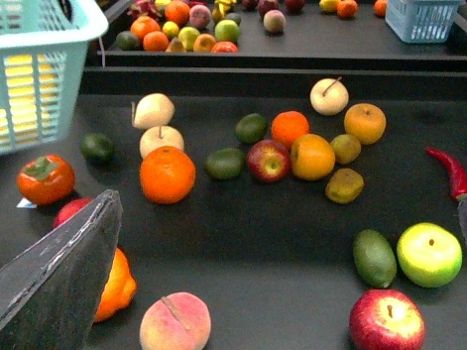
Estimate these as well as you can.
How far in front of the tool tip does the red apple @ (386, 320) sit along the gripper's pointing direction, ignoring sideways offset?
Approximately 199 millimeters
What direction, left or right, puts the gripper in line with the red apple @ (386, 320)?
Right
